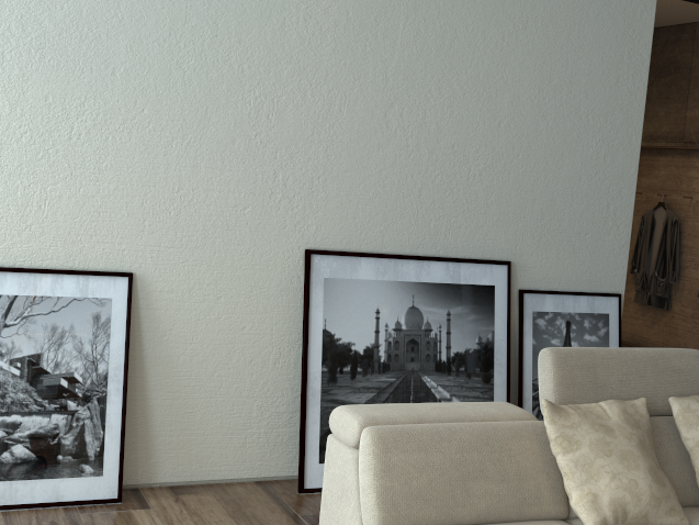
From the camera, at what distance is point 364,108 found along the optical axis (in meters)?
4.78

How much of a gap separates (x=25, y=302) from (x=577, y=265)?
291cm

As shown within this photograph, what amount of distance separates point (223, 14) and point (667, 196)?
4790 mm

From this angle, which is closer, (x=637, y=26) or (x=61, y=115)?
(x=61, y=115)

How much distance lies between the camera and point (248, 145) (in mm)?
4560

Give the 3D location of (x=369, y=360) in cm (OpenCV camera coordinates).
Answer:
(10, 48, 483)

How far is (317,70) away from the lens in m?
4.65

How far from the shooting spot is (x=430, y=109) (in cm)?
492

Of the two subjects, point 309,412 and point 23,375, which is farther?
point 309,412

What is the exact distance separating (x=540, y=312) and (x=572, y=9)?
1.66 meters

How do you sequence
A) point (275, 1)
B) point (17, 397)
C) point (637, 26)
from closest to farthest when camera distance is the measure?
point (17, 397) < point (275, 1) < point (637, 26)

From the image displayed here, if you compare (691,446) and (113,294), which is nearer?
(691,446)

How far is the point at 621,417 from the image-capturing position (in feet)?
11.6

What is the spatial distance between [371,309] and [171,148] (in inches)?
49.3

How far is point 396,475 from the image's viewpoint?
3207 mm

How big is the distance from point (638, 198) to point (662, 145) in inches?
22.8

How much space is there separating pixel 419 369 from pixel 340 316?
0.51 metres

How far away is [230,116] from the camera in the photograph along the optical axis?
4511mm

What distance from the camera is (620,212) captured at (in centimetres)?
549

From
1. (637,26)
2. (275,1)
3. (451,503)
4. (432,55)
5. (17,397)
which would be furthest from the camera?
(637,26)

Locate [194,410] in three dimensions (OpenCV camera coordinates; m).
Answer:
(-0.72, 0.69, 4.62)

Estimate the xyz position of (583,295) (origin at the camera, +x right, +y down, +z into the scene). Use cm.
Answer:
(132, 19, 543)

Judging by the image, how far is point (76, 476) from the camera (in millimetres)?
4268
